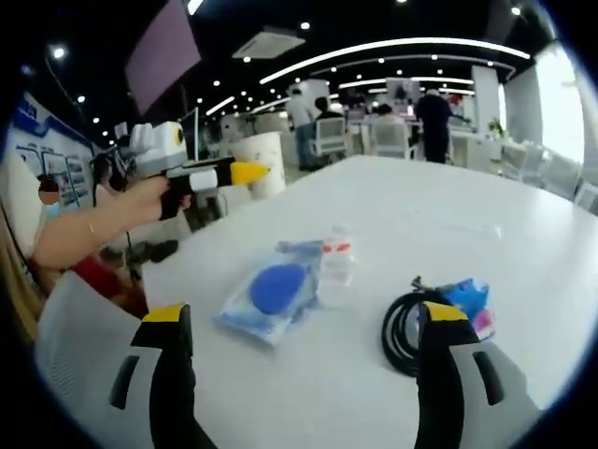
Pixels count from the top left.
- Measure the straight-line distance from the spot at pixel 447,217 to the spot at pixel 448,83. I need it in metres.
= 6.170
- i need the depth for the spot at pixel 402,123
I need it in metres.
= 1.974
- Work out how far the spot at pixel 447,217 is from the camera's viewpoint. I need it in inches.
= 15.6
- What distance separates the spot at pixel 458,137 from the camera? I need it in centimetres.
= 201.5
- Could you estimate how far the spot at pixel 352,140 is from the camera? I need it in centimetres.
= 340.8
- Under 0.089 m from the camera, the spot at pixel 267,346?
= no
